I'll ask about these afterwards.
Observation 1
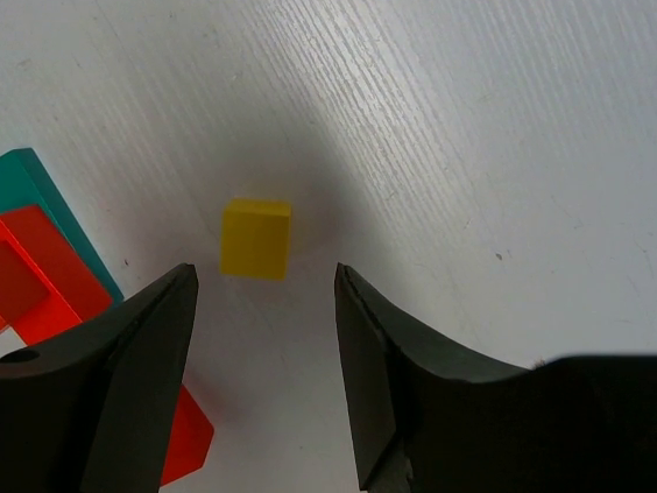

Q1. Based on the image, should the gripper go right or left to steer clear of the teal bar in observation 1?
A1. right

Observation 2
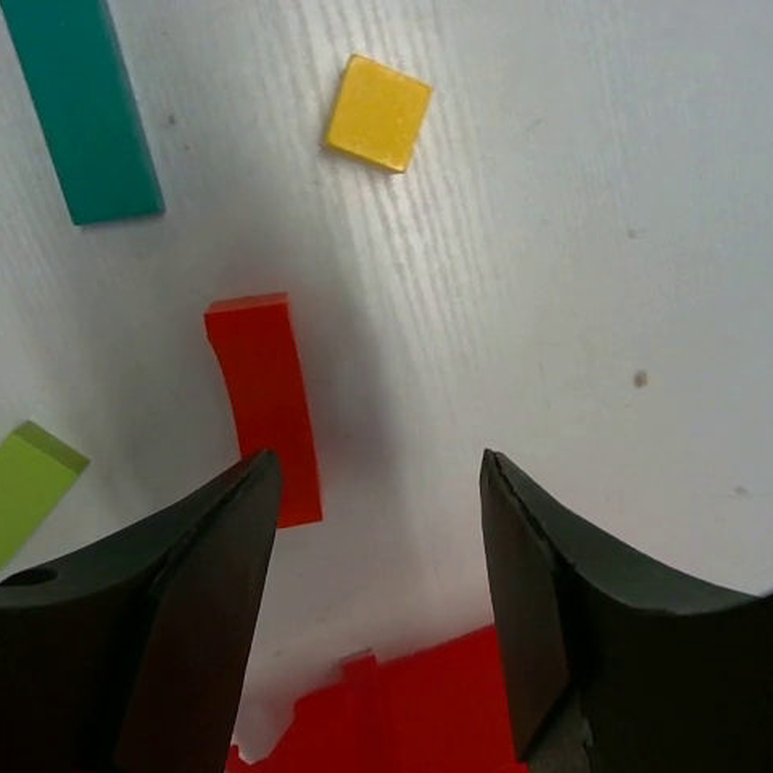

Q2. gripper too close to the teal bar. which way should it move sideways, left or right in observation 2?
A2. right

